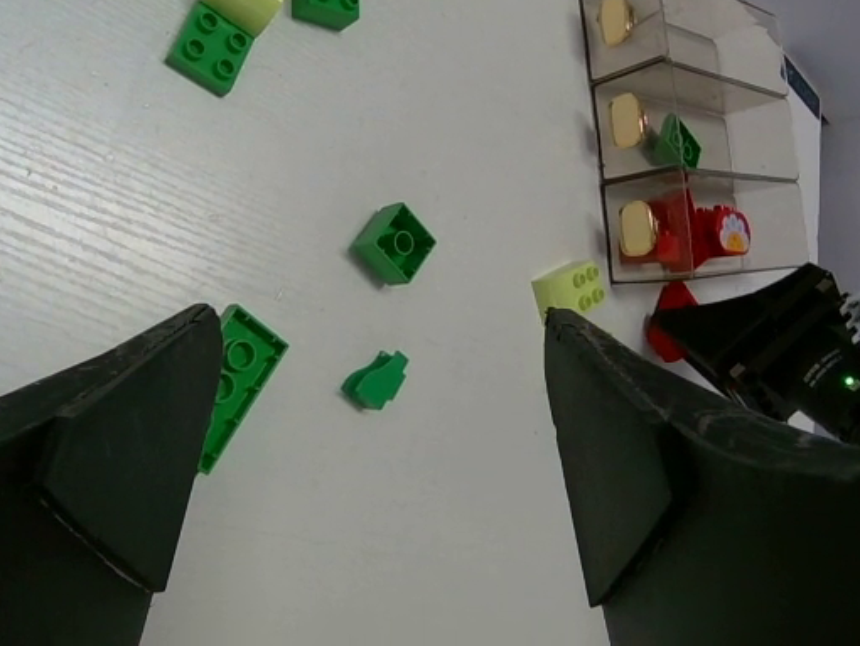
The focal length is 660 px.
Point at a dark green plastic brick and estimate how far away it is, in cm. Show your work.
Location: (208, 54)
Endpoints: (180, 33), (239, 66)
Size in the image = sqrt((239 - 180)^2 + (66 - 33)^2) = 68 px
True size ≈ 3.0 cm
Depth = focal length * true size / size in the image = 660 * 3.0 / 68 = 29.1 cm
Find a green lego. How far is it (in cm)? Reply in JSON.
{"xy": [324, 0], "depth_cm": 34.3}
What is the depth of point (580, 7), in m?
0.520
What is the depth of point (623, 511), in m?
0.095
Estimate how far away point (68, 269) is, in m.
0.272
